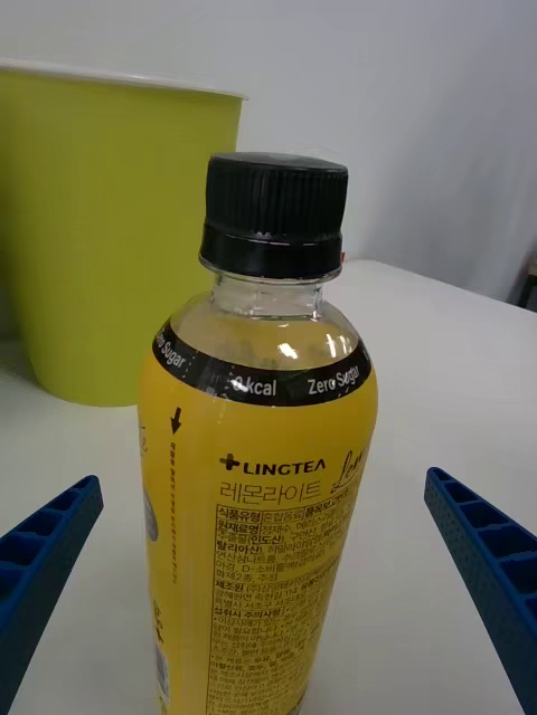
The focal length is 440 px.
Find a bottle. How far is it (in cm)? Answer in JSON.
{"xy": [258, 482], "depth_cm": 9.2}
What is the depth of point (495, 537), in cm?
10.7
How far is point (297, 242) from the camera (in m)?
0.09
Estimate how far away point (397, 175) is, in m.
0.76
